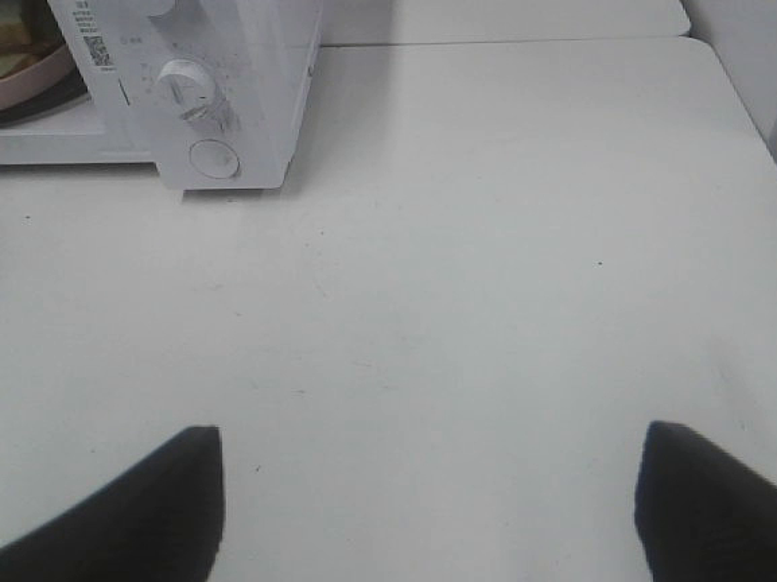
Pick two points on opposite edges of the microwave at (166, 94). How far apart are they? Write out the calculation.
Actual size ≈ 21.7 cm
Endpoints: (35, 94), (306, 94)
Size in pixels = 306 - 35 = 271 px
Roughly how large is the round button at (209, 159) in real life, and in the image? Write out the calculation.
Actual size ≈ 3.6 cm
Endpoints: (190, 159), (239, 159)
Size in pixels = 239 - 190 = 49 px
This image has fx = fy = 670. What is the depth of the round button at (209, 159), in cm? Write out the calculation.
Depth = focal length * actual size / size in pixels = 670 * 3.6 / 49 = 49.2 cm
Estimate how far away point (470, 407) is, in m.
0.410
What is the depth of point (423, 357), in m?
0.435
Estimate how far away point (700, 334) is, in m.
0.442
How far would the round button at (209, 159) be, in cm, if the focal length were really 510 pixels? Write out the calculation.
Depth = focal length * actual size / size in pixels = 510 * 3.6 / 49 = 37.5 cm
